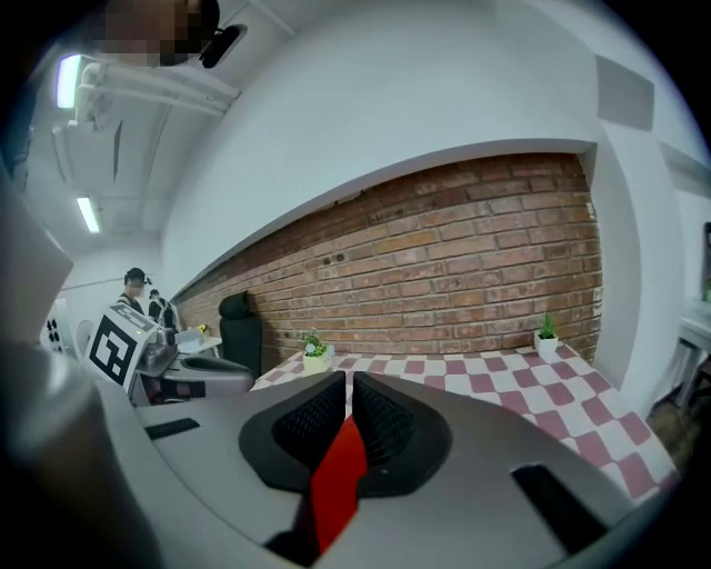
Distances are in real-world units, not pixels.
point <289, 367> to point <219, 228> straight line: 996 mm
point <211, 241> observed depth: 998 mm
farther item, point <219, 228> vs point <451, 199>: point <219, 228>
